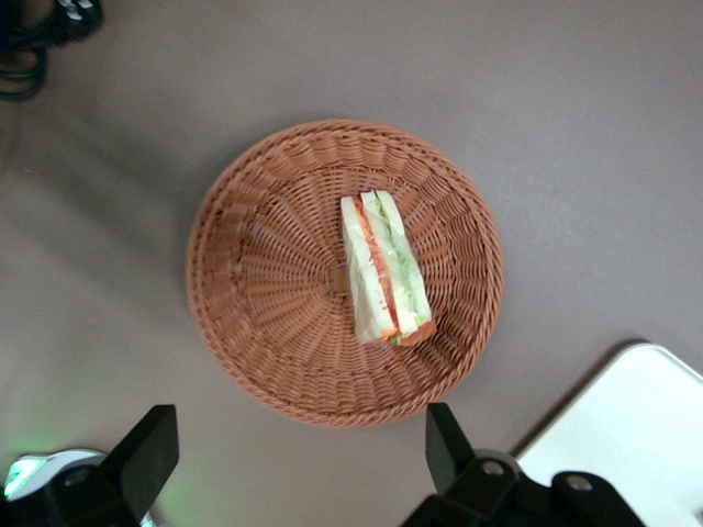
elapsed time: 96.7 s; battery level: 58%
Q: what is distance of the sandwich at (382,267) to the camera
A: Approx. 34.7 cm
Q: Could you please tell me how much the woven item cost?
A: I'm sorry, but its price can't be told from the photo.
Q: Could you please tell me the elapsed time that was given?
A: The elapsed time given is 96.7 s.
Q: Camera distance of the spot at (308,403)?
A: Approx. 43.2 cm
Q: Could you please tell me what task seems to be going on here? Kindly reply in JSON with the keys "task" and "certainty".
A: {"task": "possibly picking up an item from a round woven container or placing it there", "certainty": "low"}
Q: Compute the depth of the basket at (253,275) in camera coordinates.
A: Approx. 43.4 cm
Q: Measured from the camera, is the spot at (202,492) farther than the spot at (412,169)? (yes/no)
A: Yes
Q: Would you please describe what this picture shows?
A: A sandwich with white bread and red and green fillings lies in a round, brown wicker basket on a grey surface, with black gripper fingers at the bottom edge and a white, round-cornered object at the lower right.
